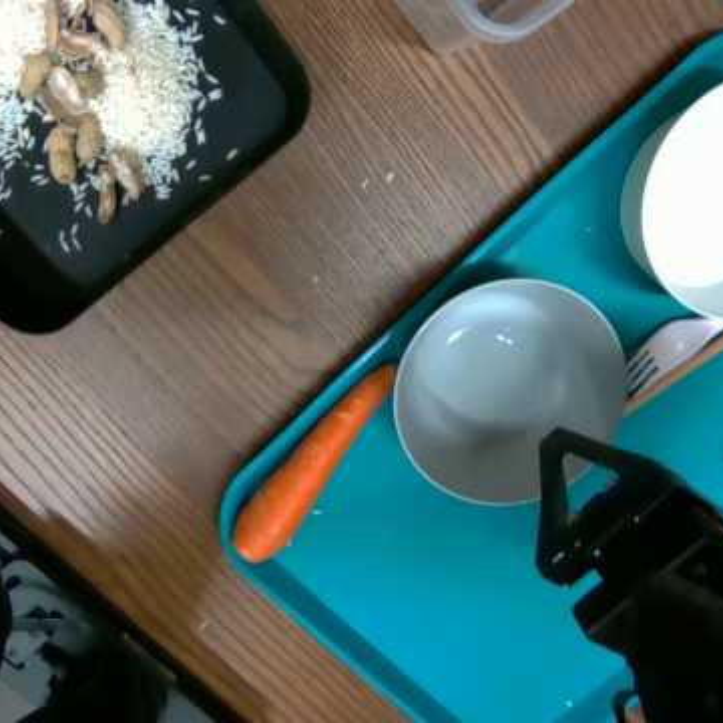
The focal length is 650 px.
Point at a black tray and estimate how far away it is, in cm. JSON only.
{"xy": [39, 282], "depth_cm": 34.3}
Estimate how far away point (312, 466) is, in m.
0.358
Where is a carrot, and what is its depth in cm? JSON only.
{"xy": [274, 513], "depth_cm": 35.9}
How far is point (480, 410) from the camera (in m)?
0.376
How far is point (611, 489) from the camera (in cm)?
26.5
